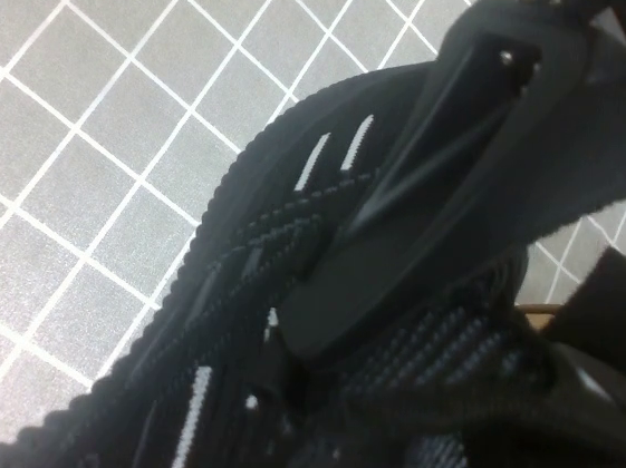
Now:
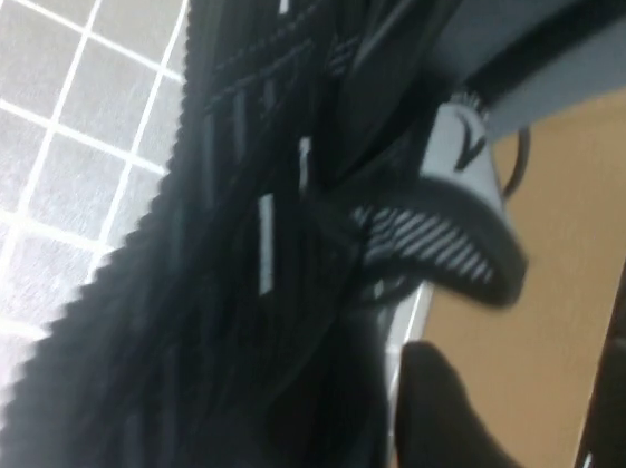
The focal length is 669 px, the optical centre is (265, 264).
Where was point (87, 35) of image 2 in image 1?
[139, 184]
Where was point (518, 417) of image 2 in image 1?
out of view
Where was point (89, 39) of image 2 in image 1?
[140, 188]
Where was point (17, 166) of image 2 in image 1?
[38, 289]
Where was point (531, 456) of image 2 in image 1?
out of view
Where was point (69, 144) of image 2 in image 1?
[94, 278]
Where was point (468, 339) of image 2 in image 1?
out of view
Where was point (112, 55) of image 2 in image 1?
[156, 206]
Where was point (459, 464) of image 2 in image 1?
on the gripper
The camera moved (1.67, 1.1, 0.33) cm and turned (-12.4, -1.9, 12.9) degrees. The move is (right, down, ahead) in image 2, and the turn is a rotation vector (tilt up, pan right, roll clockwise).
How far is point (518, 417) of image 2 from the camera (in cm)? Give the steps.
Match in image 1: out of view, so can't triangulate
Depth by eye ~ 33.1 cm
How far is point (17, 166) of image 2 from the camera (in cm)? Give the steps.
Match in image 1: (38, 289)
Lens distortion: small
Without the rotation = (38, 289) rotated by (12.4, 1.9, -12.9) degrees = (56, 193)
Disparity in x = 56 - 17 = 39 px
Pixels from centre = 56 - 265 = -209 px
Depth = (focal length * move right - pixels from centre * move ahead) / disparity = (669 * 1.67 - (-209) * 0.33) / 39 = (1117.23 - (-68.97)) / 39 = 1186.2 / 39 = 30.4 cm
